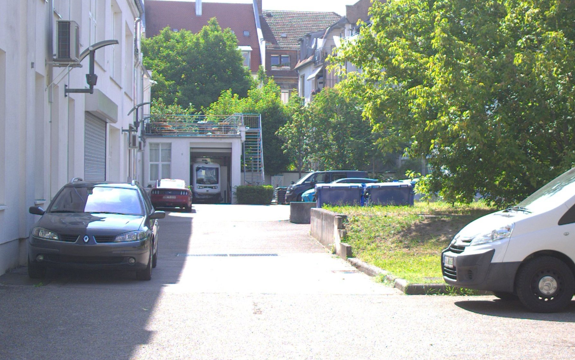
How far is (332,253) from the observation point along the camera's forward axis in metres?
22.8

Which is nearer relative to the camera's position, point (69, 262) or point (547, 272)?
point (547, 272)

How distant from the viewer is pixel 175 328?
1090 cm

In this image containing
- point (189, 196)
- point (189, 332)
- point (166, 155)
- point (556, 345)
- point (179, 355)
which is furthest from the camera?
point (166, 155)

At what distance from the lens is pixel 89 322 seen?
11.1 meters

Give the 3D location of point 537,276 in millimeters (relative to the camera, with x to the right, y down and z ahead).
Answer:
(2854, 1089, 12594)

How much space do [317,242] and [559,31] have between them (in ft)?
24.7

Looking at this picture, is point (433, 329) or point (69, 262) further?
point (69, 262)

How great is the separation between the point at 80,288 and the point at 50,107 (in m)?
6.45

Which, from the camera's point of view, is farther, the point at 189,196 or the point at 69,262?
the point at 189,196

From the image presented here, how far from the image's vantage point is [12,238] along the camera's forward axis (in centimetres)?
1617

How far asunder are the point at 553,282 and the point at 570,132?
1275 cm

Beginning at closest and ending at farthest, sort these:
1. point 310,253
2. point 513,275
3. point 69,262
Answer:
1. point 513,275
2. point 69,262
3. point 310,253

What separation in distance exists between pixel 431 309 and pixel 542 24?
11.1 metres

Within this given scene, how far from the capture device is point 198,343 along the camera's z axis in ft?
32.3

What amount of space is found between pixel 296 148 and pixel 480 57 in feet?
163

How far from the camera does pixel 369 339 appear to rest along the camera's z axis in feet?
34.0

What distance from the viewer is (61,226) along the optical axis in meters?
18.0

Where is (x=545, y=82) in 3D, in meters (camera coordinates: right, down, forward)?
(4.77, -1.79, 20.37)

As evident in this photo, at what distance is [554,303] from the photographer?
12.6 metres

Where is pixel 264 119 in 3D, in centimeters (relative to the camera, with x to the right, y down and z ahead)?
(-154, -412, 7559)

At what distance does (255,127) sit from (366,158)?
9.59 metres

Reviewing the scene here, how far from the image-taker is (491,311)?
1293cm
